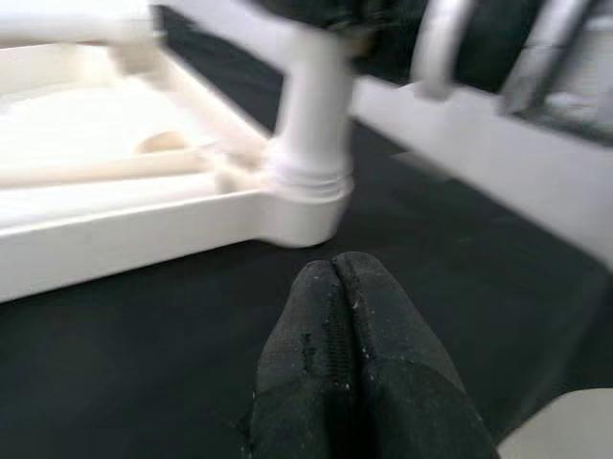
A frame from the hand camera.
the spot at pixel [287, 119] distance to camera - 23 centimeters
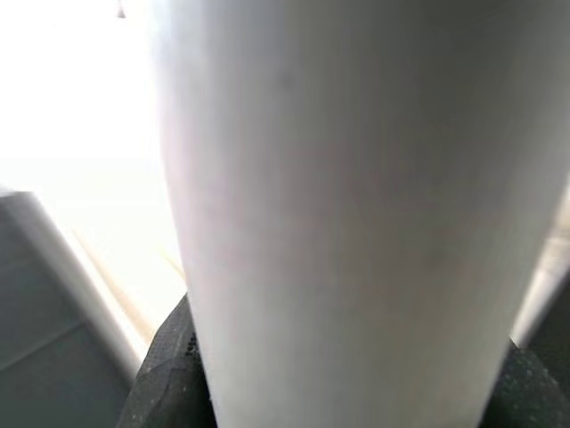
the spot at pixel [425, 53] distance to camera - 4 centimeters
